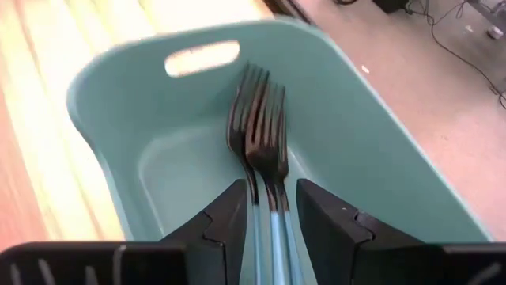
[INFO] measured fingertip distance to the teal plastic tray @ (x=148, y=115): 100 millimeters
